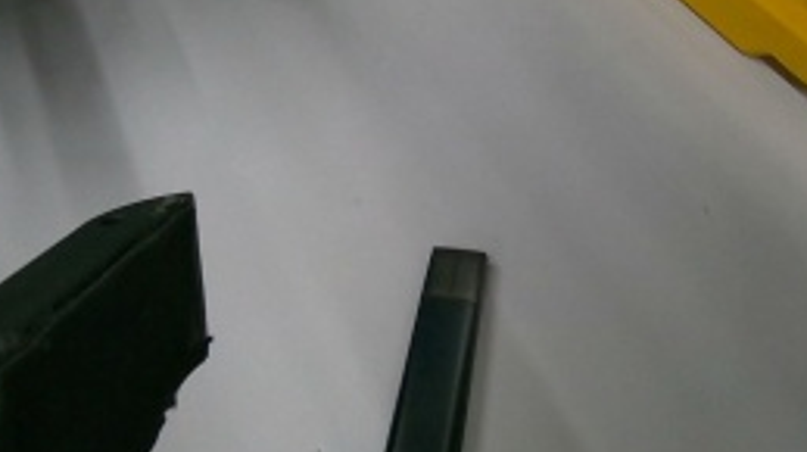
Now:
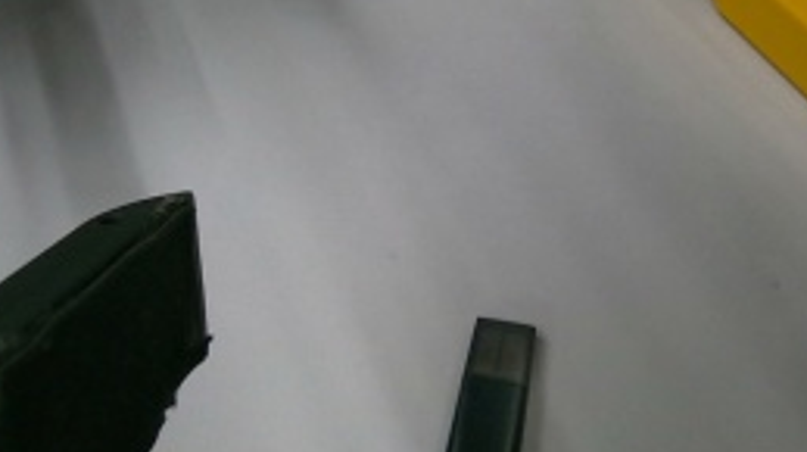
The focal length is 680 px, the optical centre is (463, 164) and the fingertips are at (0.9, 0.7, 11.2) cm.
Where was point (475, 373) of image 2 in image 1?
[431, 295]
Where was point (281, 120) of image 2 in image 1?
[258, 92]
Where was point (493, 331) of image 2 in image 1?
[447, 259]
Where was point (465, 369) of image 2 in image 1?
[422, 295]
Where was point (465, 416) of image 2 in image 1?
[420, 331]
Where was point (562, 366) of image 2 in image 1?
[514, 287]
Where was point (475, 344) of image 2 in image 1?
[431, 271]
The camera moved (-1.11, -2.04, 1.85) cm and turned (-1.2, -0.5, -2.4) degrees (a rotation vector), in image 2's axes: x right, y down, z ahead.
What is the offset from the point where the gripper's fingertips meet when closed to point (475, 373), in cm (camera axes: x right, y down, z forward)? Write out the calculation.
In image 1: (431, 295)
Lens distortion: small
Without the rotation = (431, 295) rotated by (1.2, 0.5, 2.4) degrees = (432, 279)
Parallax in y = 279 - 373 = -94 px
Pixels from centre = 279 - 164 = 115 px
Depth = (focal length × move down - pixels from centre × move ahead) / parallax = (680 × (-2.04) - 115 × 1.85) / (-94) = (-1387.2 - 212.75) / (-94) = -1599.95 / (-94) = 17.0 cm
Right of the camera = (x - centre x) × depth / focal length = (475 - 463) × 17.0 / 680 = 0.3 cm
Down from the camera = (y - centre y) × depth / focal length = (373 - 164) × 17.0 / 680 = 5.2 cm
From the fingertips = (right, down, depth) - fingertips = (0.3, 5.2, 17.0) - (0.9, 0.7, 11.2) = (-0.6, 4.5, 5.8) cm
Would the fingertips close on that exact spot? no
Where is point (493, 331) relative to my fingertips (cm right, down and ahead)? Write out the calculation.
In image 1: (447, 259)
Lens distortion: small
Without the rotation = (447, 259) rotated by (1.2, 0.5, 2.4) degrees = (449, 244)
Parallax in y = 244 - 331 = -87 px
Pixels from centre = 244 - 164 = 80 px
Depth = (focal length × move down - pixels from centre × move ahead) / parallax = (680 × (-2.04) - 80 × 1.85) / (-87) = (-1387.2 - 148) / (-87) = -1535.2 / (-87) = 17.6 cm
Right of the camera = (x - centre x) × depth / focal length = (493 - 463) × 17.6 / 680 = 0.8 cm
Down from the camera = (y - centre y) × depth / focal length = (331 - 164) × 17.6 / 680 = 4.3 cm
From the fingertips = (right, down, depth) - fingertips = (0.8, 4.3, 17.6) - (0.9, 0.7, 11.2) = (-0.1, 3.6, 6.4) cm
Would the fingertips close on that exact spot? no
